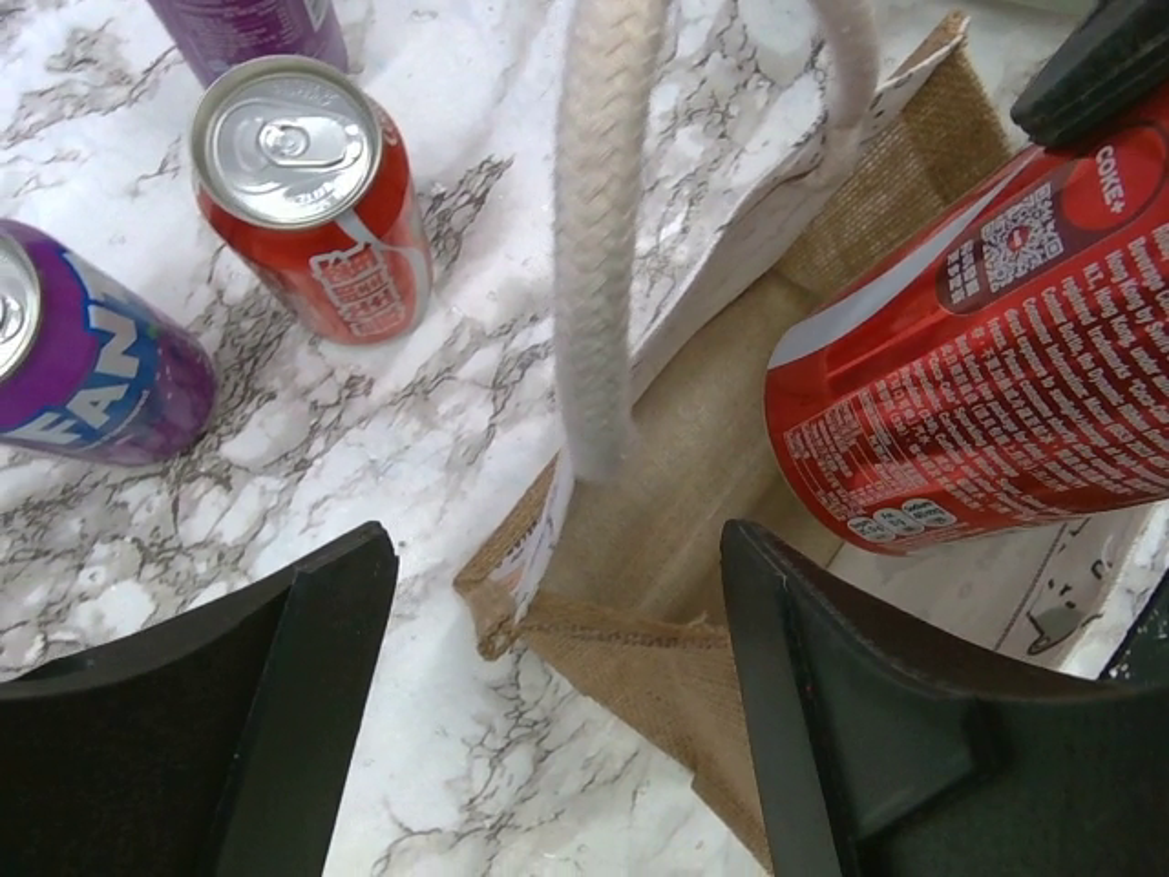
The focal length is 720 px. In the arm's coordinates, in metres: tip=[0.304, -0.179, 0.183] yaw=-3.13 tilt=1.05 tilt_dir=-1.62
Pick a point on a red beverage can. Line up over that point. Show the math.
Red beverage can: pixel (979, 388)
Where the gripper would land: (552, 539)
Gap right in the picture ≈ 0.068 m
Gap up in the picture ≈ 0.023 m
Picture right, in the arm's axes = (cos(yaw), sin(yaw)) = (cos(-3.13), sin(-3.13)) = (-1.000, -0.012)
Picture up, in the arm's axes = (-sin(yaw), cos(yaw)) = (0.012, -1.000)
Move = gap right × picture right + gap up × picture up = 0.068 × (-1.000, -0.012) + 0.023 × (0.012, -1.000) = (-0.068, -0.024) m
Target = tip + move = (0.304, -0.179) + (-0.068, -0.024) = (0.236, -0.203) m
Length of the move = √((-0.068)² + (-0.024)²) = 0.072 m
Lined up before the move (within 0.02 m)? 0.072 ≥ 0.02, so no
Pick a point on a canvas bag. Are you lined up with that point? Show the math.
Canvas bag: pixel (598, 576)
Where the gripper would land: (552, 539)
Gap right in the picture ≈ 0.031 m
Gap up in the picture ≈ -0.008 m
Picture right, in the arm's axes = (cos(yaw), sin(yaw)) = (cos(-3.13), sin(-3.13)) = (-1.000, -0.012)
Picture up, in the arm's axes = (-sin(yaw), cos(yaw)) = (0.012, -1.000)
Move = gap right × picture right + gap up × picture up = 0.031 × (-1.000, -0.012) + (-0.008) × (0.012, -1.000) = (-0.031, 0.008) m
Target = tip + move = (0.304, -0.179) + (-0.031, 0.008) = (0.273, -0.171) m
Length of the move = √((-0.031)² + 0.008²) = 0.032 m
Lined up (within 0.02 m)? 0.032 ≥ 0.02, so no
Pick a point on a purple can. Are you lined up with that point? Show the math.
Purple can: pixel (216, 35)
Where the gripper would land: (552, 539)
Gap right in the picture ≈ -0.118 m
Gap up in the picture ≈ 0.184 m
Picture right, in the arm's axes = (cos(yaw), sin(yaw)) = (cos(-3.13), sin(-3.13)) = (-1.000, -0.012)
Picture up, in the arm's axes = (-sin(yaw), cos(yaw)) = (0.012, -1.000)
Move = gap right × picture right + gap up × picture up = -0.118 × (-1.000, -0.012) + 0.184 × (0.012, -1.000) = (0.120, -0.183) m
Target = tip + move = (0.304, -0.179) + (0.120, -0.183) = (0.424, -0.362) m
Length of the move = √(0.120² + (-0.183)²) = 0.219 m
Lined up (within 0.02 m)? 0.219 ≥ 0.02, so no
